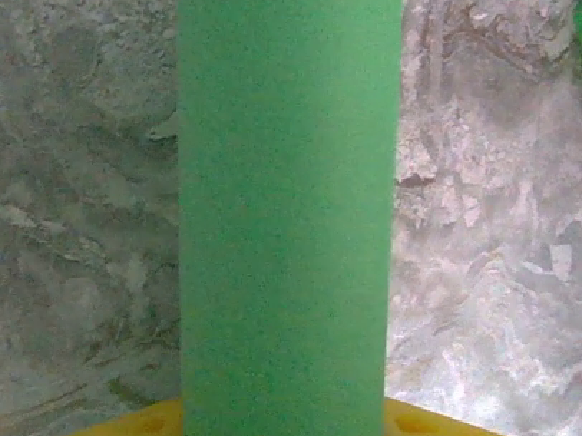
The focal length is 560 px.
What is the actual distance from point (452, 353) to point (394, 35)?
0.217 metres

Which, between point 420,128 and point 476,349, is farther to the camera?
point 476,349

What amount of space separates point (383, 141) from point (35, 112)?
8.3 cm

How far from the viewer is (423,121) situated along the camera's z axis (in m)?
0.201

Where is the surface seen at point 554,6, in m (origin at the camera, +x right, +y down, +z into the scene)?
(0.116, -0.094, 0.251)

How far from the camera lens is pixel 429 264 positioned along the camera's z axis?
223 mm

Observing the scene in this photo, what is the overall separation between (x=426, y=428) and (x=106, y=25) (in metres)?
0.099

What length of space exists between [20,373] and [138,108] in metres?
0.064

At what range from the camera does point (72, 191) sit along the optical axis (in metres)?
0.120

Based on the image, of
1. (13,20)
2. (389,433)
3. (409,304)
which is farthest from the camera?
(409,304)

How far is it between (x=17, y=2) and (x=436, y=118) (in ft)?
0.479

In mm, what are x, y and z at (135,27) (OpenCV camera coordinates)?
(-34, -42, 122)

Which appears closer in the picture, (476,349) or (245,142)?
(245,142)

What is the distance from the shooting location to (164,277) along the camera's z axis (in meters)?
0.140

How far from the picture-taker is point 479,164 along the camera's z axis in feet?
0.767

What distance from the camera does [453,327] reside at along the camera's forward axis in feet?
0.803

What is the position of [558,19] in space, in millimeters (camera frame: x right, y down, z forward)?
(121, -90, 256)

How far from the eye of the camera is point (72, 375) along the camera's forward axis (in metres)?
0.128

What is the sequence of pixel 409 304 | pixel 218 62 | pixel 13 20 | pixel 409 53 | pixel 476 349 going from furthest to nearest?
1. pixel 476 349
2. pixel 409 304
3. pixel 409 53
4. pixel 13 20
5. pixel 218 62

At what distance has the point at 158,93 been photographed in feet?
0.425

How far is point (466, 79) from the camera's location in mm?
215

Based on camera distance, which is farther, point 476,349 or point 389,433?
point 476,349

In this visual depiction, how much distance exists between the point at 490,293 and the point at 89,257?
0.197 metres
